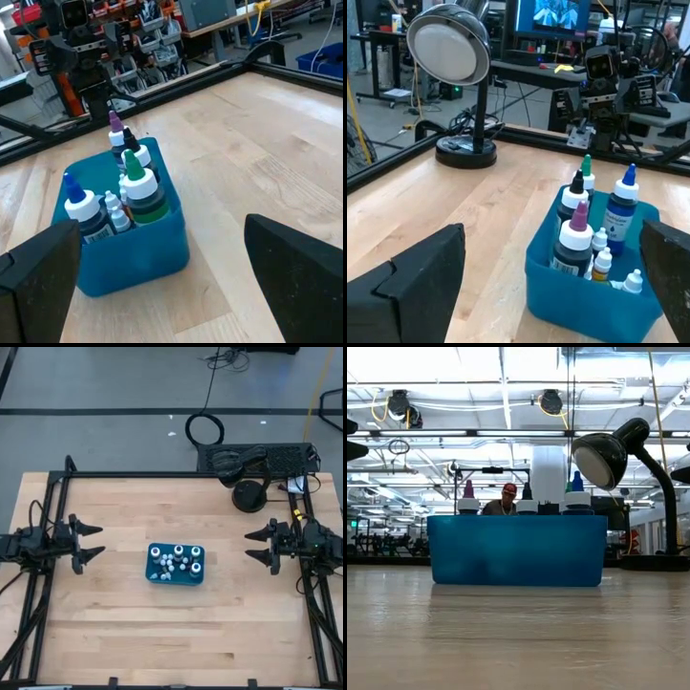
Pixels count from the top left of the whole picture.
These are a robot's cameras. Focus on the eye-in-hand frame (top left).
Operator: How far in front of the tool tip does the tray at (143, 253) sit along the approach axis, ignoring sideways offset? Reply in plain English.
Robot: Projected onto the approach axis, the distance from the fingertips to the tray at (143, 253) comes to 134mm.
